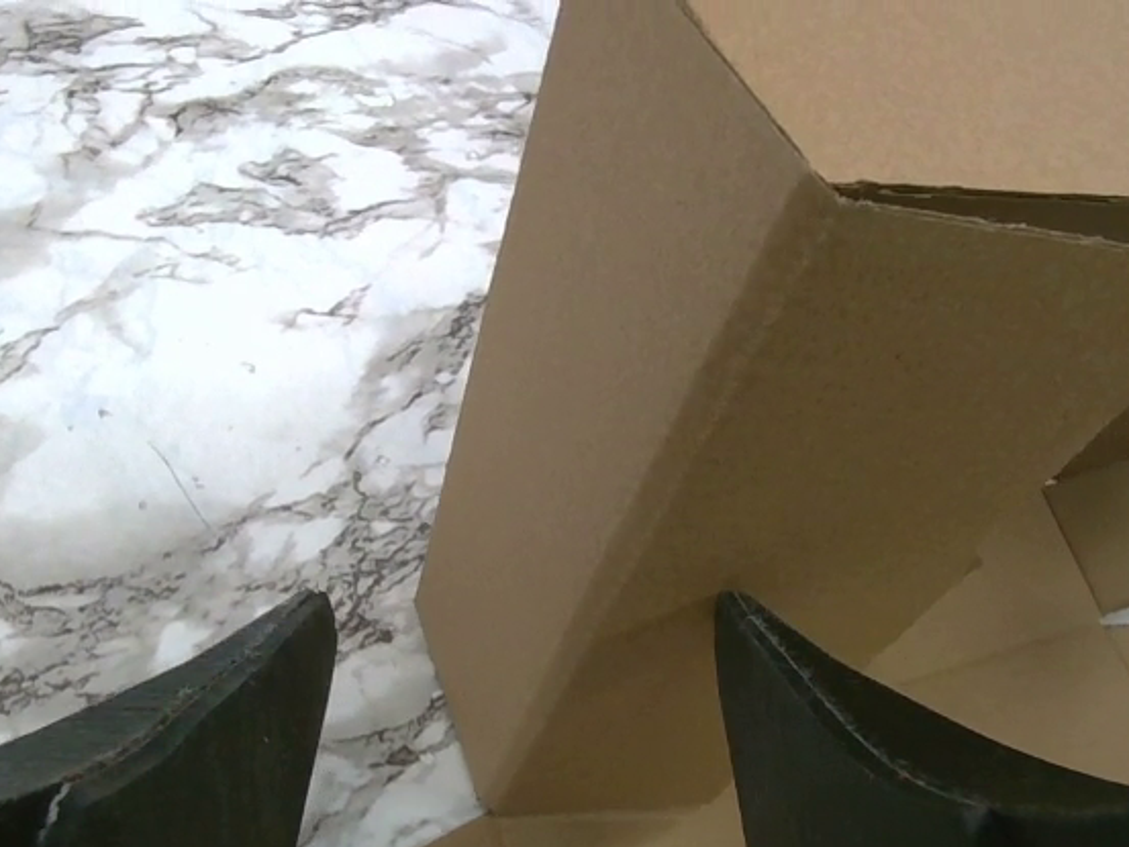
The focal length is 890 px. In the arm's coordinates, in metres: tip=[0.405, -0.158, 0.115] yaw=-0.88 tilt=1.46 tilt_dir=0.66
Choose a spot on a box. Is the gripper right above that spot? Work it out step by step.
Box: pixel (954, 315)
Going straight down, the gripper lands at: (419, 777)
Gap right in the image ~ 0.033 m
Gap up in the image ~ 0.009 m
Image right, in the arm's axes = (cos(yaw), sin(yaw)) = (cos(-0.88), sin(-0.88)) = (0.637, -0.771)
Image up, in the arm's axes = (-sin(yaw), cos(yaw)) = (0.771, 0.637)
Move = gap right * image right + gap up * image up = 0.033 * (0.637, -0.771) + 0.009 * (0.771, 0.637) = (0.028, -0.020) m
Target = tip + move = (0.405, -0.158) + (0.028, -0.020) = (0.433, -0.178) m
Distance to move = sqrt(0.028**2 + (-0.020)**2) = 0.034 m
Lined up (within 0.02 m)? 0.034 >= 0.02, so no
